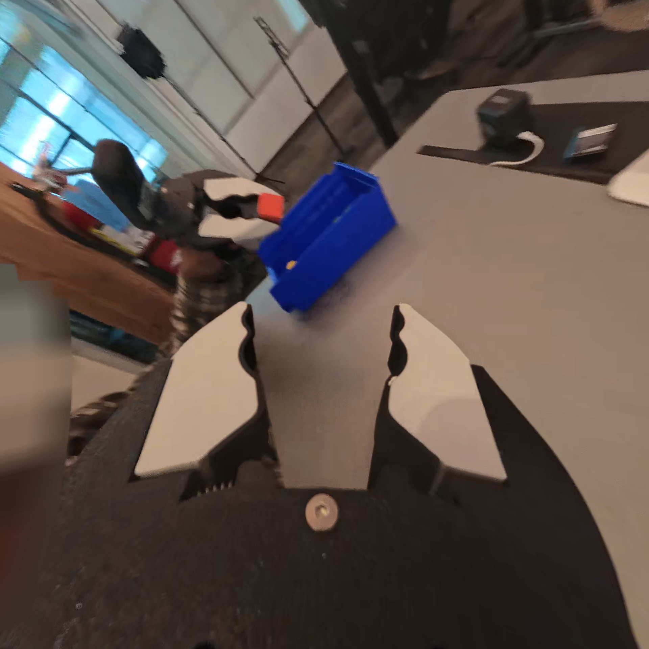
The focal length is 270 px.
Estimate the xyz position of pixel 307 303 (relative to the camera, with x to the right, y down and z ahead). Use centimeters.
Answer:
(-3.6, -4.5, 57.6)

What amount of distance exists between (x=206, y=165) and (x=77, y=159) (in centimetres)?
162.2

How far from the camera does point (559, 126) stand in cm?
41.0

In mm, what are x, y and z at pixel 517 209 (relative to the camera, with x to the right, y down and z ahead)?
(274, -164, 387)

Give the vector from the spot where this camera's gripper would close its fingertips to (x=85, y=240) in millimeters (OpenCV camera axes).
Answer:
(-545, -183, 478)

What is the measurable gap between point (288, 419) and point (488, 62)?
289.2 centimetres

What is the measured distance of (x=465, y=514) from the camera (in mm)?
49

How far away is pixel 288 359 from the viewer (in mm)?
548

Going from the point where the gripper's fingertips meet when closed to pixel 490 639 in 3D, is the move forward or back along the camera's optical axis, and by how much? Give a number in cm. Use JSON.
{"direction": "back", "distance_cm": 10.7}

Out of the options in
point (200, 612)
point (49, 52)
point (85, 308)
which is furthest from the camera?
point (49, 52)

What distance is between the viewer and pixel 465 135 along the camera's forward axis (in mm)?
537

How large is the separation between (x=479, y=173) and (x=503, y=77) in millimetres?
2135

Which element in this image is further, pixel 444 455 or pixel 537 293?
pixel 537 293

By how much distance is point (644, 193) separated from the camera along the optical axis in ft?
0.965

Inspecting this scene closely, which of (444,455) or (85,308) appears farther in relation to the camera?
(85,308)

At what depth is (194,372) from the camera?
84 mm

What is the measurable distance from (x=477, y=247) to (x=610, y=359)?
0.210m

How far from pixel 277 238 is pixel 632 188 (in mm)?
594

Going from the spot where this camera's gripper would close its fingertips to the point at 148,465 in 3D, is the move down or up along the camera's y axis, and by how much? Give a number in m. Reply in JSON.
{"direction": "down", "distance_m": 0.040}

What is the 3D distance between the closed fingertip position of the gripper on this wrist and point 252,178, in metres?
5.258

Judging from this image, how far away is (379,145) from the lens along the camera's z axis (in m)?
2.418

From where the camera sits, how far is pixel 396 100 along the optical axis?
98.74 inches

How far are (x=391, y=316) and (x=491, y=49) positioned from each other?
9.436 ft

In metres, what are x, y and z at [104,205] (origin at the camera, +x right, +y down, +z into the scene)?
(-0.499, -0.271, 0.618)

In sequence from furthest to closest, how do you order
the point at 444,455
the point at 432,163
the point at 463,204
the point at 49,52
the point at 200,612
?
the point at 49,52, the point at 432,163, the point at 463,204, the point at 444,455, the point at 200,612

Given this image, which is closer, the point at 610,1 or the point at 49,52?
the point at 610,1

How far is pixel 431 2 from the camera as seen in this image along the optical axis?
5.833ft
